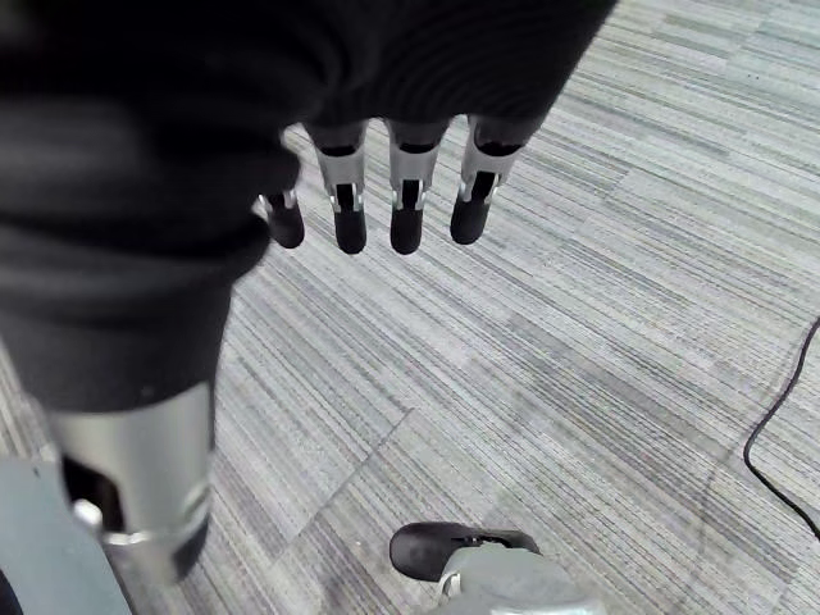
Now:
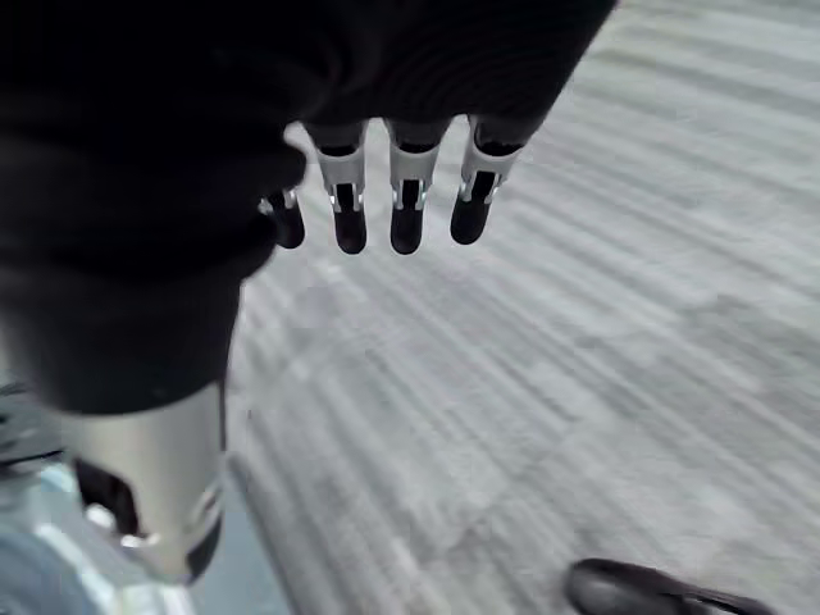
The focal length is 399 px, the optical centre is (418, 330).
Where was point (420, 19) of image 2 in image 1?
on the gripper
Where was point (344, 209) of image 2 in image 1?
on the gripper
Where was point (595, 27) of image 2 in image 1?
on the gripper
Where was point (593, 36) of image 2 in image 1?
on the gripper
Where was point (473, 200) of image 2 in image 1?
on the gripper
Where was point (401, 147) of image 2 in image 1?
on the gripper
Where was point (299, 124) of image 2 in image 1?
on the gripper
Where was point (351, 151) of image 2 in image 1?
on the gripper
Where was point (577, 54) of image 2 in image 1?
on the gripper
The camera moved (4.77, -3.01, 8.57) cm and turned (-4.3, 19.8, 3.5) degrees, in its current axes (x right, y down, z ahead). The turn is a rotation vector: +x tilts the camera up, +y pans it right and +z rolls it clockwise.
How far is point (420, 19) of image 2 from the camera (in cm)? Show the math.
Same point in image 1: it moves with the camera, so can't triangulate
Depth ≈ 5.8 cm
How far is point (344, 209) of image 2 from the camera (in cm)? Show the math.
Same point in image 1: it moves with the camera, so can't triangulate
Depth ≈ 16.3 cm
